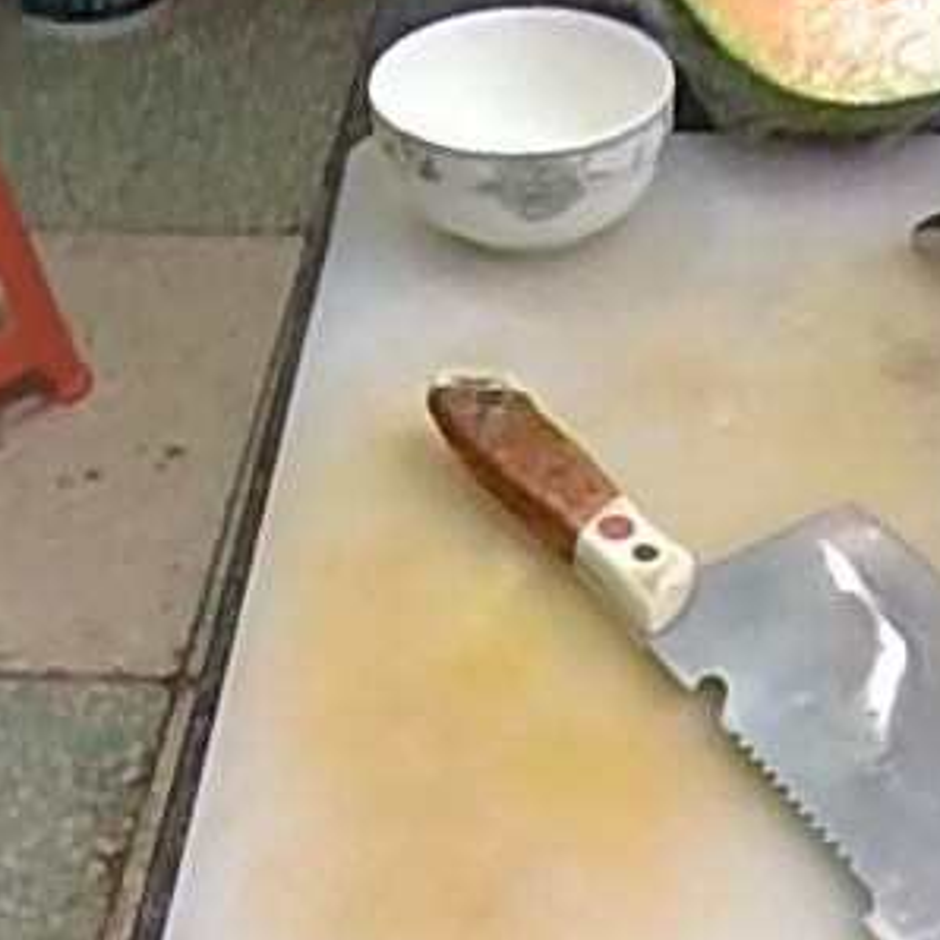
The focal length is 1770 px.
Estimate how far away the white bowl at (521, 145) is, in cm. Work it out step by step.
Edges: (371, 126), (672, 126)
True size: about 11.6 cm
Apparent size = 672 - 371 = 301 px
Depth = focal length * true size / apparent size = 1770 * 11.6 / 301 = 68.2 cm
